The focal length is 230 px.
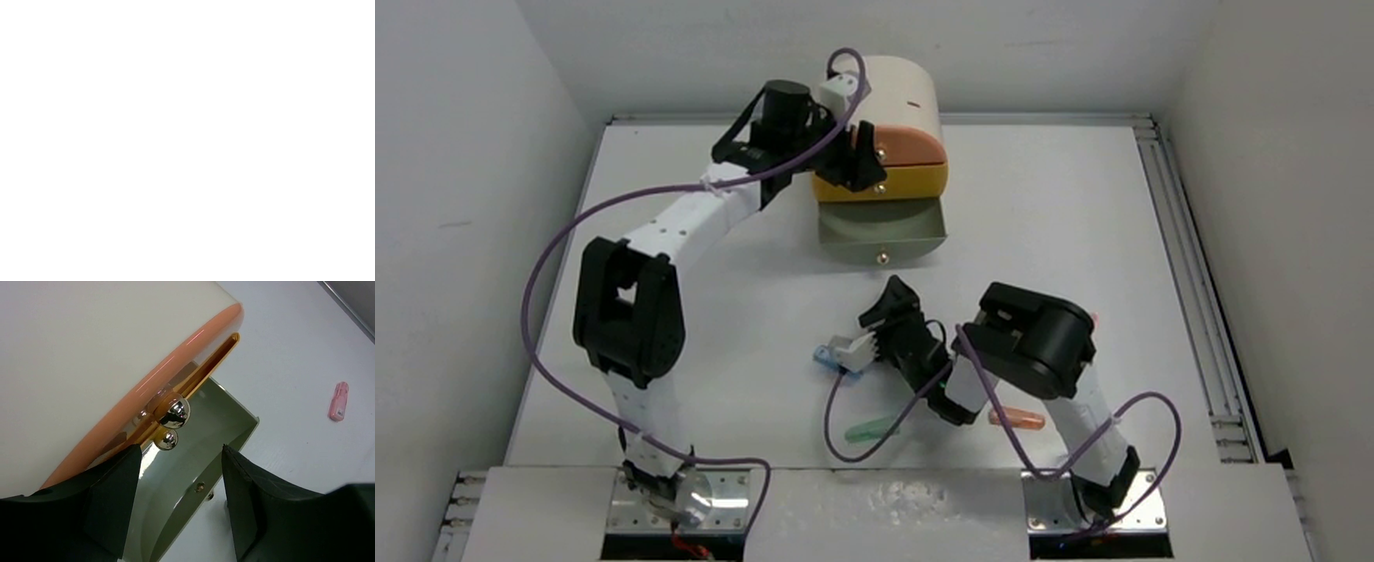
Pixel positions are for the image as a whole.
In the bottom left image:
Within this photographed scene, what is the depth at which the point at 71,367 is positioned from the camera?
100 millimetres

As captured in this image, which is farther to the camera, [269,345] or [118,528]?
[269,345]

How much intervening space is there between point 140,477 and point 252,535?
0.27 meters

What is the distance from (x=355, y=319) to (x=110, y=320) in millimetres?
621

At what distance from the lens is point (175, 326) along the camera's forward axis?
0.11m

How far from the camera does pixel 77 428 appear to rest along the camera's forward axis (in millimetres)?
98

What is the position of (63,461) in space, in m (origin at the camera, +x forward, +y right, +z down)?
(0.093, -0.051, 0.016)

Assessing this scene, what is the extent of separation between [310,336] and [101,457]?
1.663 ft

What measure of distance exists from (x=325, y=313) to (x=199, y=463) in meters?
0.43

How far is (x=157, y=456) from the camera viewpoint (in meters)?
0.34

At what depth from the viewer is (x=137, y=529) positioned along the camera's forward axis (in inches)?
12.38

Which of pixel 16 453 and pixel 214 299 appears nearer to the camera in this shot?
pixel 16 453

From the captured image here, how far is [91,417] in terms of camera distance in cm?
9.8

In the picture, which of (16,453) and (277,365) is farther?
(277,365)

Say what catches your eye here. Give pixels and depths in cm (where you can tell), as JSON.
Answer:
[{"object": "pulled-out green drawer", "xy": [225, 428]}, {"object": "peach drawer", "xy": [117, 406], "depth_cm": 9.7}]

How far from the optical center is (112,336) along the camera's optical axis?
0.10 m

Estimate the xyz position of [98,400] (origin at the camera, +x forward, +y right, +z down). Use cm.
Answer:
(9.9, -4.0, -0.9)

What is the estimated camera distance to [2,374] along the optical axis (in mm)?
96
